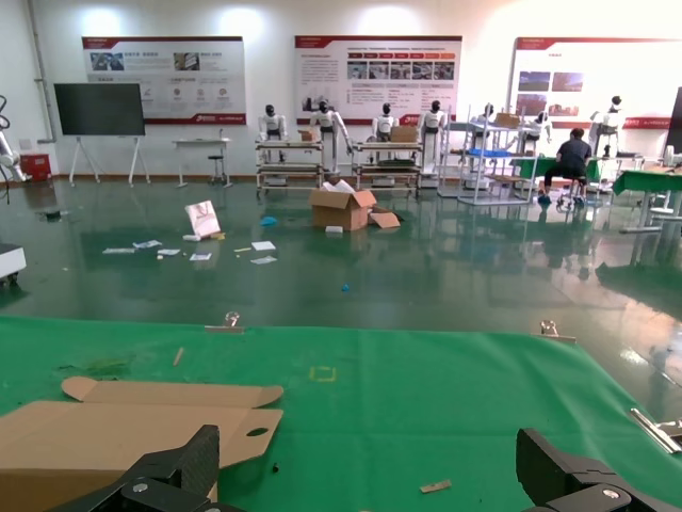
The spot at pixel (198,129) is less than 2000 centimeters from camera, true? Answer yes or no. yes
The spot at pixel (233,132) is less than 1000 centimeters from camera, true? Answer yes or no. yes
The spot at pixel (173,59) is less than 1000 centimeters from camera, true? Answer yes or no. yes
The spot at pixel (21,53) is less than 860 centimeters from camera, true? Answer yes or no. yes
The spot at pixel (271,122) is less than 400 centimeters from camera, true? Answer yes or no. no
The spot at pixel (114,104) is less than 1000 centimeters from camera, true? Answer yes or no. yes
